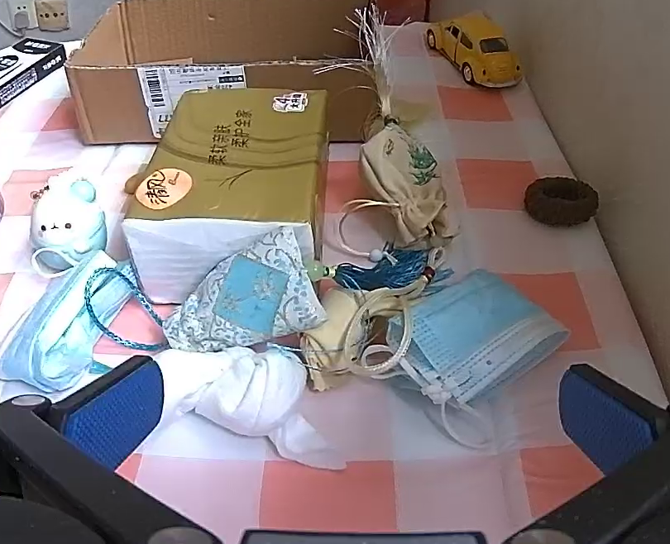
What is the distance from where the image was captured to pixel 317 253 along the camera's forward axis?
1.000 ft

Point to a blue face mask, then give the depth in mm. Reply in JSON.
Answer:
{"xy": [55, 334], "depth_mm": 271}

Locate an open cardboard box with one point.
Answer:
(219, 61)

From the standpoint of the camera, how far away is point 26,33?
4.473ft

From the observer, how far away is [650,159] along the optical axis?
308mm

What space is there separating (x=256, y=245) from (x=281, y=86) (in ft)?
0.525

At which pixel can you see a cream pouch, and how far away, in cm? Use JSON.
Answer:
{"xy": [406, 183], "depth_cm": 34.2}

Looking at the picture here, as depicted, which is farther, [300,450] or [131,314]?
[131,314]

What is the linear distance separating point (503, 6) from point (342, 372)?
44.8 centimetres

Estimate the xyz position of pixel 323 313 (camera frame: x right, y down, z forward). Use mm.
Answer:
(-5, 19, 276)

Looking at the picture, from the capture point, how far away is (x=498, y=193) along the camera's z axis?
0.391 metres

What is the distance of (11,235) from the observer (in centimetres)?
37.3

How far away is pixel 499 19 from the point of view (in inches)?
23.16

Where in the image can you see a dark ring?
(562,200)

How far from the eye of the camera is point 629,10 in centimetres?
31.3

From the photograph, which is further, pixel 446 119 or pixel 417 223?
pixel 446 119

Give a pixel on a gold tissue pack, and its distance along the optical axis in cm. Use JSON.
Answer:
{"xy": [228, 174], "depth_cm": 31.0}

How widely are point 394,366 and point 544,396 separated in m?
0.075

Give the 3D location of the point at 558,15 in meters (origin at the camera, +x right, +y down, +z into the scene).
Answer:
(0.172, -0.196, 0.424)

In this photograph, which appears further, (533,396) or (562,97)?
(562,97)

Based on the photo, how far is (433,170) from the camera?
1.227 ft

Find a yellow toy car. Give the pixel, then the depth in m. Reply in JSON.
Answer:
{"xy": [476, 48], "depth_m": 0.488}

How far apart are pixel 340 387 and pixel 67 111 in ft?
1.206
